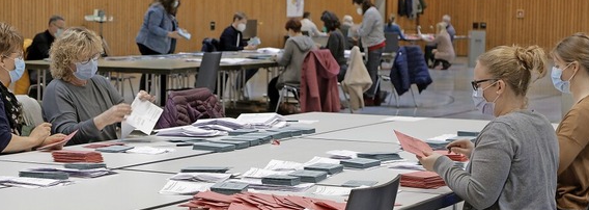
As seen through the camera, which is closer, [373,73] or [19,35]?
[19,35]

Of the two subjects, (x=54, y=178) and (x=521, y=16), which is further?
(x=521, y=16)

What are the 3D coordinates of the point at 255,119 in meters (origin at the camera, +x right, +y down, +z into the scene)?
(-0.19, 0.07, 5.42)

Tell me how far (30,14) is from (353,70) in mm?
5579

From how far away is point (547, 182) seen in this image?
3349 mm

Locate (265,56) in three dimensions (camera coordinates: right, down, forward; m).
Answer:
(-0.32, -0.53, 12.25)

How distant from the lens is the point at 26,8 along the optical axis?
50.1ft

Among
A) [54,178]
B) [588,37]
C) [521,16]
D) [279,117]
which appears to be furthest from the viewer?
[521,16]

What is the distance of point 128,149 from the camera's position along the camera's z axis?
443 centimetres

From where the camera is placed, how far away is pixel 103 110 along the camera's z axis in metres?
5.22

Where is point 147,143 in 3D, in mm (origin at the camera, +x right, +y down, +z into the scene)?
(-623, 165, 4691)

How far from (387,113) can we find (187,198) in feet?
30.1

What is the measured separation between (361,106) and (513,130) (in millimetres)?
8661

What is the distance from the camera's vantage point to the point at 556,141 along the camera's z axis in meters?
3.45

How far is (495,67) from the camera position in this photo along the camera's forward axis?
11.4 feet

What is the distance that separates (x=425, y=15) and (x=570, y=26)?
377cm

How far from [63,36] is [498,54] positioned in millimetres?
2384

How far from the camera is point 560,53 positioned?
4304mm

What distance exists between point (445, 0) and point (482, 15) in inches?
42.8

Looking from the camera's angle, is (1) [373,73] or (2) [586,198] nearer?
(2) [586,198]

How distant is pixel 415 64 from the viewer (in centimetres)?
1294

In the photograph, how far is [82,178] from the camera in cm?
365

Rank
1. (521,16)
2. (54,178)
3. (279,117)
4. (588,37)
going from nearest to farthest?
(54,178) < (588,37) < (279,117) < (521,16)
